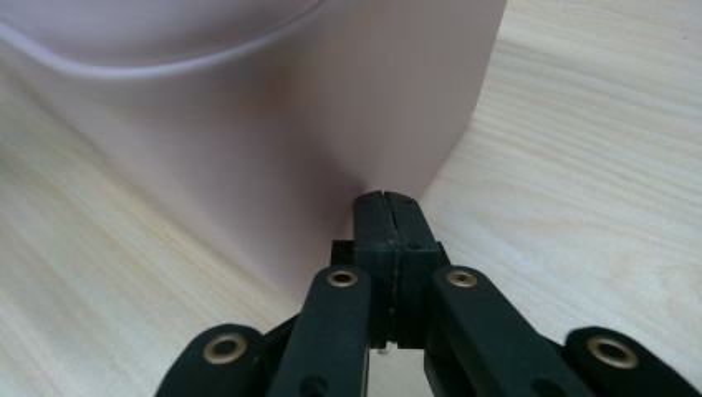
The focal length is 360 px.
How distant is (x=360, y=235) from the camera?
0.082 meters

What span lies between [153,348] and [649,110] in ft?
0.905

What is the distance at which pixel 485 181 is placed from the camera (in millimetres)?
181

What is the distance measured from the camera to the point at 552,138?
19.2 cm

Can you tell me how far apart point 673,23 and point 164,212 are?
333 mm

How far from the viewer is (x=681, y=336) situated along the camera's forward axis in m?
0.136

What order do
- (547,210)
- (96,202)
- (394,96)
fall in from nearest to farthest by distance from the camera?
(394,96)
(547,210)
(96,202)

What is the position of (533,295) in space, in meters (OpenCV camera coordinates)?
(0.076, 0.041, 0.149)

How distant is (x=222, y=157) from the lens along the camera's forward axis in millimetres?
67

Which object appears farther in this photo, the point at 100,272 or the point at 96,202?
the point at 96,202

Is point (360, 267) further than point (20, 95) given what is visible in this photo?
No

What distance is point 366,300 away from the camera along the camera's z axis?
6.5cm

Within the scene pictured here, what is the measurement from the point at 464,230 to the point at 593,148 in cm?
8.6

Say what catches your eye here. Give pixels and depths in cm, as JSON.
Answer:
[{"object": "pink wall", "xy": [274, 124], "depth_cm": 6.5}]

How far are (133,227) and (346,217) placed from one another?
0.444ft

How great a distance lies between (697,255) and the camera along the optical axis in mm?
151

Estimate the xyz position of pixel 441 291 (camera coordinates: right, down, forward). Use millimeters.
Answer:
(17, 18, 68)

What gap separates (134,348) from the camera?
15.1cm
